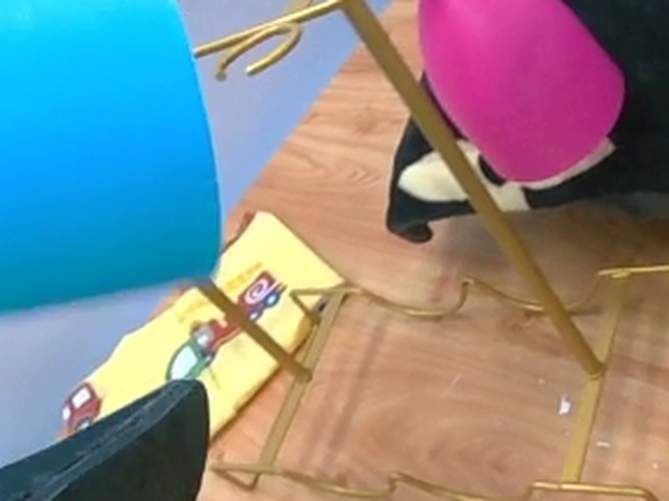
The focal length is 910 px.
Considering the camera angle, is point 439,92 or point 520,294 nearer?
point 439,92

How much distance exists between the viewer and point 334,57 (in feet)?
3.442

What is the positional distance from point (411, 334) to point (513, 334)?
9.2cm

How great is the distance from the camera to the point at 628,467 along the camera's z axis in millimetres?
515

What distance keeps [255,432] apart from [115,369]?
19.8 centimetres

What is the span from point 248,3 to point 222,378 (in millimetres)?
418

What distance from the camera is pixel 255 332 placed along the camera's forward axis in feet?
2.091

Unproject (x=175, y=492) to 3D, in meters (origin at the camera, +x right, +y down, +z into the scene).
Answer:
(-0.023, 0.036, 0.139)

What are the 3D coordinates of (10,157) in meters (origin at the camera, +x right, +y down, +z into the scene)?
(-0.061, -0.018, 0.185)

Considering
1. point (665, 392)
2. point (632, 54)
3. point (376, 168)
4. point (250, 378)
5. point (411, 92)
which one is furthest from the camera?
point (376, 168)

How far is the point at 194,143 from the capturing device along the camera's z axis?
0.196 metres

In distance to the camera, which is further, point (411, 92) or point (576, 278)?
point (576, 278)

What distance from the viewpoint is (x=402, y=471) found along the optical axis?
0.617 meters

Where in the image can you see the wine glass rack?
(465,168)

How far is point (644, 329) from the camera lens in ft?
1.864

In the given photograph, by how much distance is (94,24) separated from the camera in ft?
0.633

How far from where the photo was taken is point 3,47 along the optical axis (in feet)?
0.614

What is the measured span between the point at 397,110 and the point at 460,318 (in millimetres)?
295
